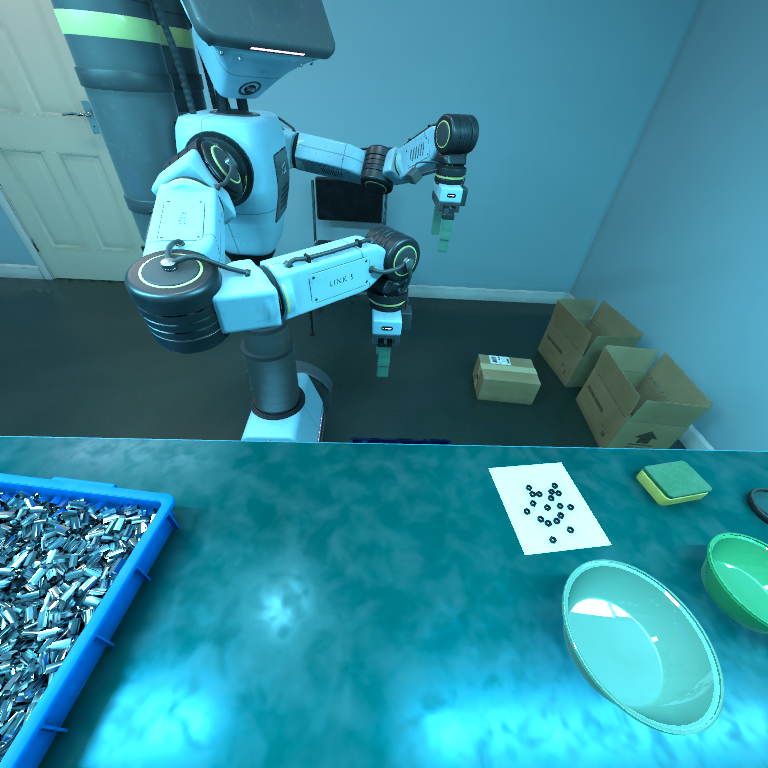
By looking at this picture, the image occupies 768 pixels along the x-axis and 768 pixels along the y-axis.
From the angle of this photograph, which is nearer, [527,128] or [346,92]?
[346,92]

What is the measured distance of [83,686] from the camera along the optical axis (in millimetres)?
394

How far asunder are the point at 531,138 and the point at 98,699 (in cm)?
279.0

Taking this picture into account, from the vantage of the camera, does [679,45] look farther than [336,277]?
Yes

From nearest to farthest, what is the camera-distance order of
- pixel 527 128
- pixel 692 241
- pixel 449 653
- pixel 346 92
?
pixel 449 653, pixel 692 241, pixel 346 92, pixel 527 128

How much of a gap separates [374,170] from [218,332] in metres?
0.726

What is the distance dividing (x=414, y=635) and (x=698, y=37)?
2.905 metres

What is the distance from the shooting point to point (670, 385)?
5.443 feet

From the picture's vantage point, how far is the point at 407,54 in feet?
6.064

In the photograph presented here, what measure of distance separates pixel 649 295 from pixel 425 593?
7.450 feet

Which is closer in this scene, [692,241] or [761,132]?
[761,132]

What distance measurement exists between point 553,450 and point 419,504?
12.18 inches

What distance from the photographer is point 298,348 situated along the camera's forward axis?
215.3cm

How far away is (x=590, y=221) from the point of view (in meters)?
2.438

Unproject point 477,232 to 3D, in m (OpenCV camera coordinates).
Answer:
(0.660, -1.070, 2.465)

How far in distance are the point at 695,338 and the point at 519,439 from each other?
3.313 feet

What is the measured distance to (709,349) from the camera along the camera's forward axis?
1659mm

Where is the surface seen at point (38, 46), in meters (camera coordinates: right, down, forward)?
(-1.774, -1.733, 1.792)

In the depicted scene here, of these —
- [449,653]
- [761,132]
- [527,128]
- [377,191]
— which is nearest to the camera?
[449,653]

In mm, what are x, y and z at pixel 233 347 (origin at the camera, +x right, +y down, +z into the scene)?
(-913, -221, 2116)

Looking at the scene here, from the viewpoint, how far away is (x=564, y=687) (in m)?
0.423

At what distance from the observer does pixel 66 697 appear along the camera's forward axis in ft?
1.218

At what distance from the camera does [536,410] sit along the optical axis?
6.166 feet
